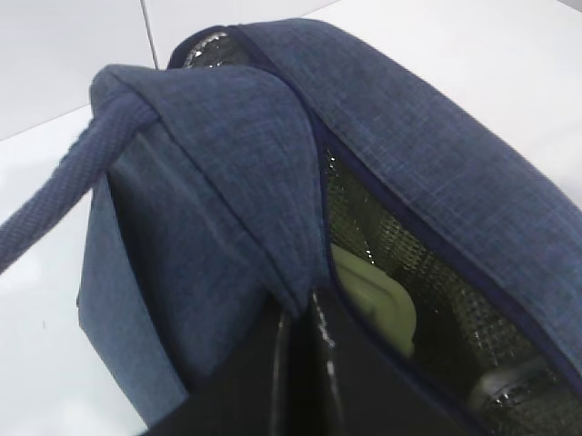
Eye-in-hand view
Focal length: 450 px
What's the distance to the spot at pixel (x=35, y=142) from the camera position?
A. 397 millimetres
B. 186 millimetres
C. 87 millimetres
A. 397 millimetres
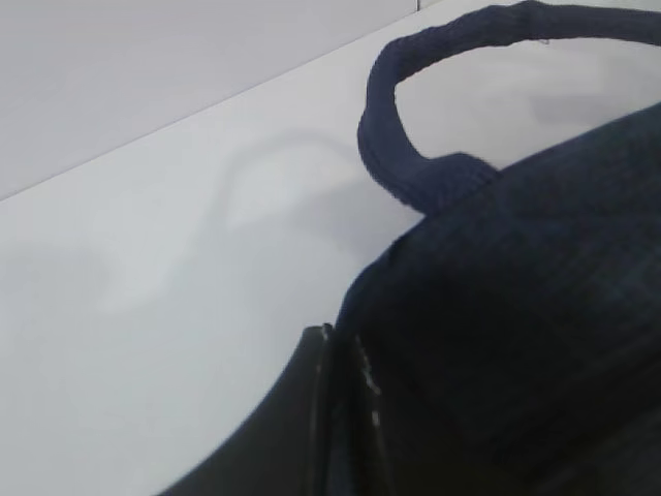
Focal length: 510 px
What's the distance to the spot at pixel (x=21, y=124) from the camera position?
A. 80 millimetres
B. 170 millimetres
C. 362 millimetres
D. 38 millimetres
C. 362 millimetres
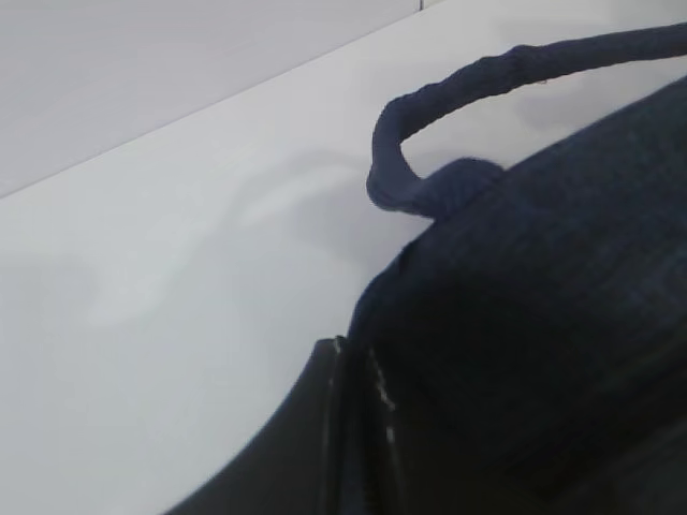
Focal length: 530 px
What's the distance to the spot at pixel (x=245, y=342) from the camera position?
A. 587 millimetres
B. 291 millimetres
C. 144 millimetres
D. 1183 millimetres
B. 291 millimetres
